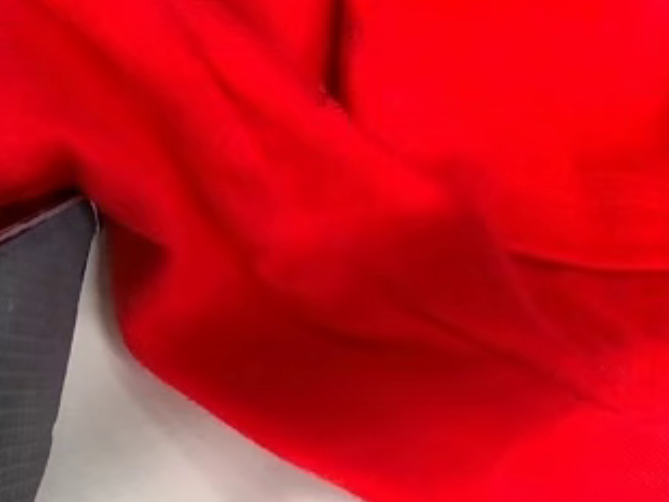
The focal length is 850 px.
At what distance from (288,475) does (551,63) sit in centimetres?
8.2

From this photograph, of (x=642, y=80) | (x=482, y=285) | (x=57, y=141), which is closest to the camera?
(x=57, y=141)

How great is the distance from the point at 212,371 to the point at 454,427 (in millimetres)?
32

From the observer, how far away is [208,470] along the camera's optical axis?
10.8 centimetres

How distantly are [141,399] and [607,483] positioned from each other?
6.5 centimetres

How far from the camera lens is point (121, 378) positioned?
101mm

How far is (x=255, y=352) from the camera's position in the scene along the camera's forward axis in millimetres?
103

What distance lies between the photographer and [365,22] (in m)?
0.120

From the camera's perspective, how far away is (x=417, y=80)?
123mm

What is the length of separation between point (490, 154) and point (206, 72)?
0.197 feet

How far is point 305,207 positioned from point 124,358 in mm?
28

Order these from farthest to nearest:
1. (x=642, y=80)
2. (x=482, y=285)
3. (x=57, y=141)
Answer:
(x=642, y=80)
(x=482, y=285)
(x=57, y=141)

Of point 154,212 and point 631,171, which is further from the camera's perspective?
point 631,171

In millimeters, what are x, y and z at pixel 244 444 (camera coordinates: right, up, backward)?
(-11, -24, -110)

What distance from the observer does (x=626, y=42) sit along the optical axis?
0.526 ft

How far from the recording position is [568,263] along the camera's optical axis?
13.3 centimetres

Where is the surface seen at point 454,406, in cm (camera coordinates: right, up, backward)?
(1.5, -2.0, -11.0)

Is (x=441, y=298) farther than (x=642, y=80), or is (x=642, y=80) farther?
(x=642, y=80)

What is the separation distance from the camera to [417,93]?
4.85 inches

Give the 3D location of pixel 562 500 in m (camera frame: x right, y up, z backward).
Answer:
(0.031, -0.034, -0.116)

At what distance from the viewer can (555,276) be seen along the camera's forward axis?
13.0cm
